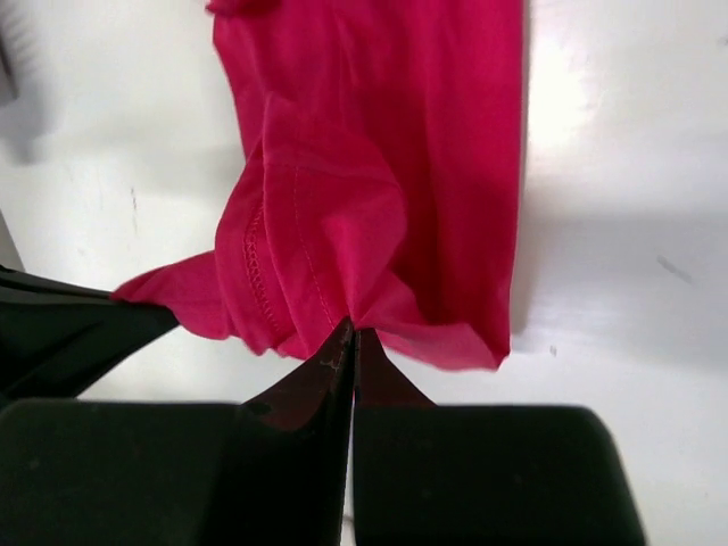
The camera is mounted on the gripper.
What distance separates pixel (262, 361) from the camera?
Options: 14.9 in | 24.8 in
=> 14.9 in
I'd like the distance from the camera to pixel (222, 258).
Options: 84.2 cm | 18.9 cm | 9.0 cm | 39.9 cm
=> 18.9 cm
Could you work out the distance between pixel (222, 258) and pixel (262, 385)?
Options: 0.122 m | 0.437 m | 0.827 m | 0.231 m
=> 0.231 m
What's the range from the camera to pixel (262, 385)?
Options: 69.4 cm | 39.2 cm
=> 39.2 cm
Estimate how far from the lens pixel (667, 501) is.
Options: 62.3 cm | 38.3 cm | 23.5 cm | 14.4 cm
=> 23.5 cm
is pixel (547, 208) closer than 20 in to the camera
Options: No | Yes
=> Yes
